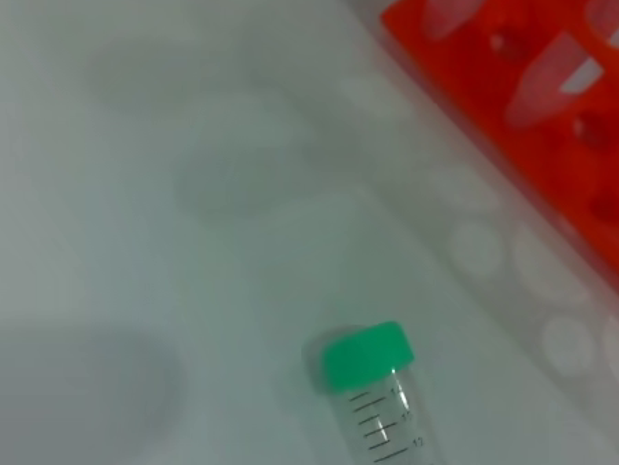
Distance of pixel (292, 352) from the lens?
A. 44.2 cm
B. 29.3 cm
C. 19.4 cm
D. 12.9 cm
C
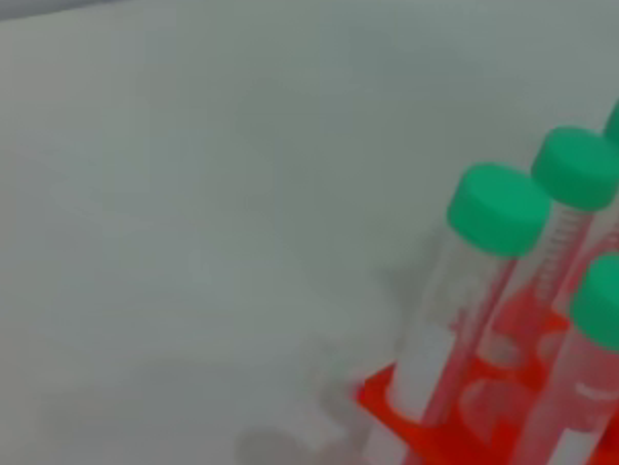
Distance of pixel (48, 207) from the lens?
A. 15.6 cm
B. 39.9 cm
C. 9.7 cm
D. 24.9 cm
B
